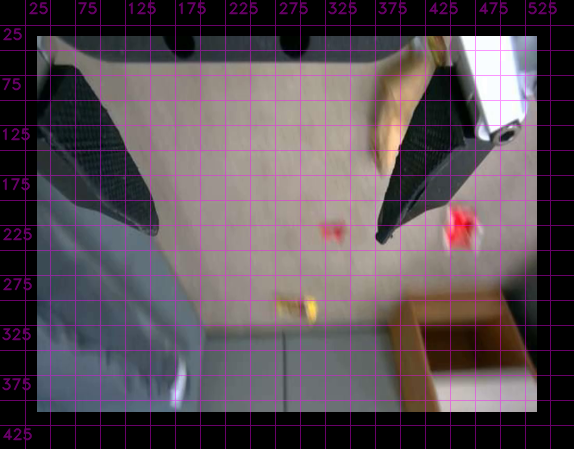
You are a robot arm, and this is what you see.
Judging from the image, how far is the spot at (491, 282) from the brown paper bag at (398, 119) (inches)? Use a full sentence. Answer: The segment joining the spot at (491, 282) and the brown paper bag at (398, 119) has a length of 33.2 inches.
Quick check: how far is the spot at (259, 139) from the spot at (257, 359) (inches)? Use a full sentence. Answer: The segment joining the spot at (259, 139) and the spot at (257, 359) has a length of 34.9 inches.
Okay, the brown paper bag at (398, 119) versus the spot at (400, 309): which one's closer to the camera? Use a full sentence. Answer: Between the brown paper bag at (398, 119) and the spot at (400, 309), the one closer to the camera is the brown paper bag at (398, 119).
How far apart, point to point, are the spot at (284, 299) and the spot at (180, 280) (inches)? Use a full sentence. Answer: The distance of the spot at (284, 299) from the spot at (180, 280) is about 15.4 inches.
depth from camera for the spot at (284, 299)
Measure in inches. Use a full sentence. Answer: Measured from the camera, the spot at (284, 299) is 39.9 inches away.
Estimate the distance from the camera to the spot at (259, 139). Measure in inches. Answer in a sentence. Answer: The distance from the camera to the spot at (259, 139) comes out to 20.6 inches.
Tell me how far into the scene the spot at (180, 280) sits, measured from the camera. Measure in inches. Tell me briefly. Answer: The scene depth at the spot at (180, 280) is 35.0 inches.
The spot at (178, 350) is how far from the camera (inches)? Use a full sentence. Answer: The estimated depth of the spot at (178, 350) from the camera is 33.3 inches.
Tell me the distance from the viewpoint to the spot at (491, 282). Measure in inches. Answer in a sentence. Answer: The distance from the camera to the spot at (491, 282) comes out to 38.4 inches.
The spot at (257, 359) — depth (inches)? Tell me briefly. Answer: The depth of the spot at (257, 359) is 46.2 inches.
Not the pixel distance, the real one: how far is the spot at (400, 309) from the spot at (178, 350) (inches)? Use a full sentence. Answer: In the real scene, the spot at (400, 309) and the spot at (178, 350) are separated by 35.4 inches, point to point.
